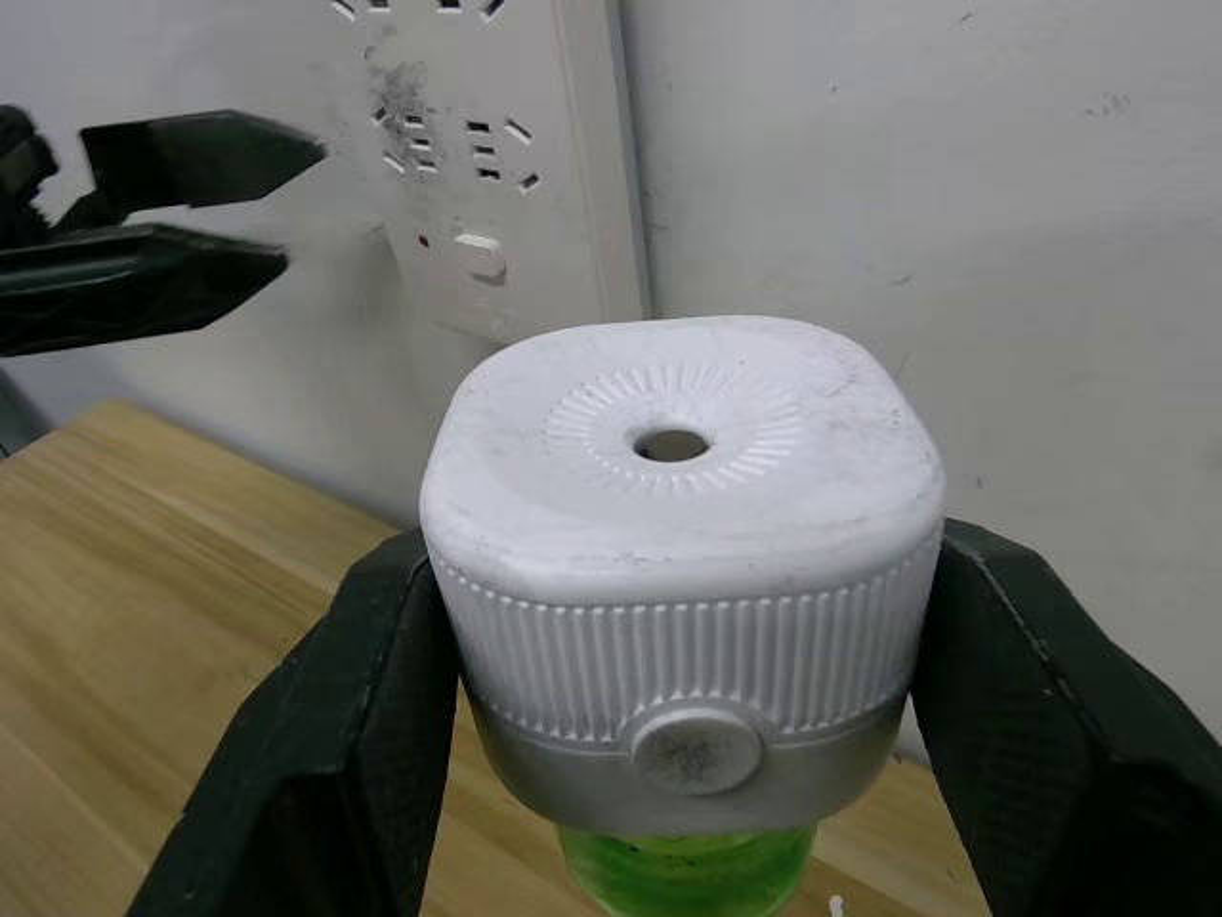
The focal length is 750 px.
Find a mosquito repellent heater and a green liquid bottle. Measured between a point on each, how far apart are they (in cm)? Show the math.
Mosquito repellent heater: pixel (678, 495), depth ≈ 7.3 cm
Green liquid bottle: pixel (688, 872), depth ≈ 9.0 cm
Offset in the image plane ≈ 4.6 cm
Depth offset = 9.0 - 7.3 = 1.7 cm
Straight-line distance = √(offset in the image plane² + depth offset²) = √(4.6² + 1.7²) = 4.9 cm
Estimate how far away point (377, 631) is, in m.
0.071
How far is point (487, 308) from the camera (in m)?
0.232
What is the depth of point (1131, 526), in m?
0.192
